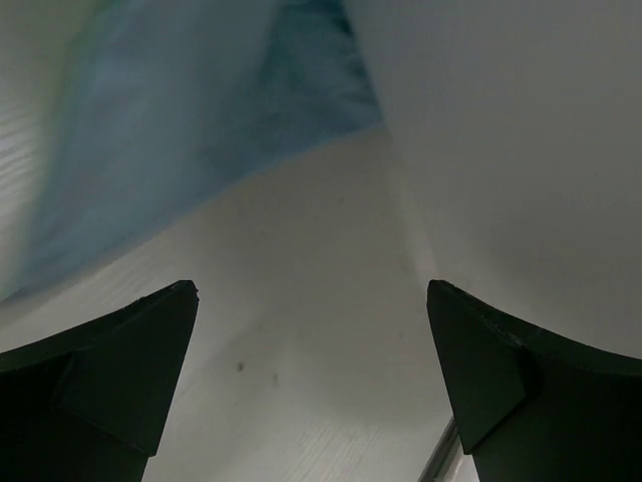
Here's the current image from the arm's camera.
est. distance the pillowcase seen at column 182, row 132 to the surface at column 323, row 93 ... 103mm
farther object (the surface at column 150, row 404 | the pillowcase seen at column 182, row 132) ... The pillowcase seen at column 182, row 132
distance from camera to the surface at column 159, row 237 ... 196mm
